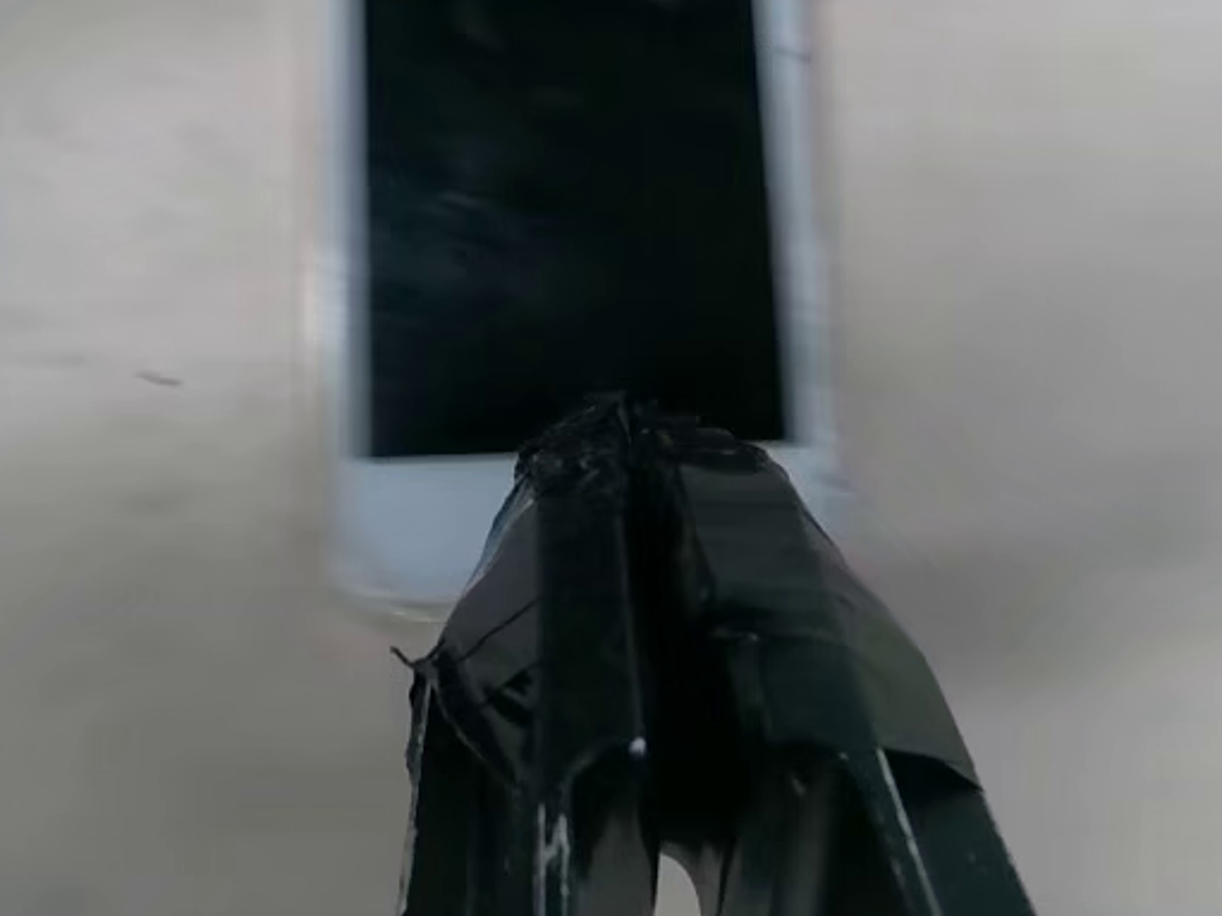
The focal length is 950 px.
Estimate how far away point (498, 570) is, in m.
0.07
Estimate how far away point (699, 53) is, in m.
0.12
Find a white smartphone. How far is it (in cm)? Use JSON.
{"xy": [572, 209], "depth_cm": 11.3}
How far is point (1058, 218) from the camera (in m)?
0.12
